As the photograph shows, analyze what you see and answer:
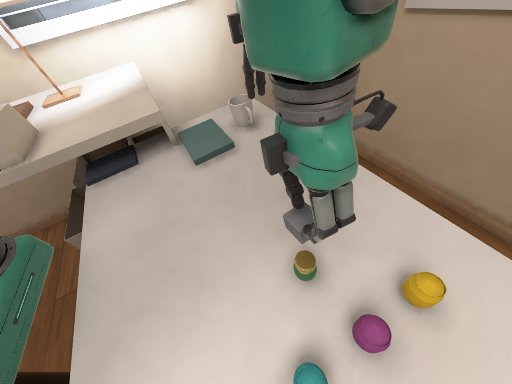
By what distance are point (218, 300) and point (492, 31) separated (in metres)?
1.355

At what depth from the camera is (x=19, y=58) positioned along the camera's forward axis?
1.142 metres

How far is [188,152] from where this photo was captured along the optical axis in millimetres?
704

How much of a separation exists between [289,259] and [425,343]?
0.766 ft

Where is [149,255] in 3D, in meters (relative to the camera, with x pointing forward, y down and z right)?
(0.485, 0.151, -0.253)

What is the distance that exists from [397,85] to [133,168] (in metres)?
1.445

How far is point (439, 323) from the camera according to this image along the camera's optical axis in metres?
0.315

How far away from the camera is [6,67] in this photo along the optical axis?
1.138 meters

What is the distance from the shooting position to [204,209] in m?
0.551

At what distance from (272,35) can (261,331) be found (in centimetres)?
40.0

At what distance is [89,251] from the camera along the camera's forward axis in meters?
0.524

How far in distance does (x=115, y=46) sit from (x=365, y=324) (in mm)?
1832

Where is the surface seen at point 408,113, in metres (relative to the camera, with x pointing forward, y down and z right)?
(1.208, -0.464, 0.902)

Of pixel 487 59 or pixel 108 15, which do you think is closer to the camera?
pixel 487 59

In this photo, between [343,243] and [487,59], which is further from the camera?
[487,59]

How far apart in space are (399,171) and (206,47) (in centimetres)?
166.2

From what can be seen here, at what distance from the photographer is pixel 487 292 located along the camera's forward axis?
0.330 metres

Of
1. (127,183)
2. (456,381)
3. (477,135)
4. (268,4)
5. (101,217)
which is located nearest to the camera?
(268,4)

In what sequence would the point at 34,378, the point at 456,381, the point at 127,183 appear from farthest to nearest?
the point at 127,183
the point at 34,378
the point at 456,381

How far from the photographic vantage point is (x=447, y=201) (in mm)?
1214

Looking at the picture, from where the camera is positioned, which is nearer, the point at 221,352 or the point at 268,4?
the point at 268,4

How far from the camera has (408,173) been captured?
4.495 ft

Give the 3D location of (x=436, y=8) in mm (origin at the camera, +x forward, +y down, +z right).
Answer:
(874, -785, 772)
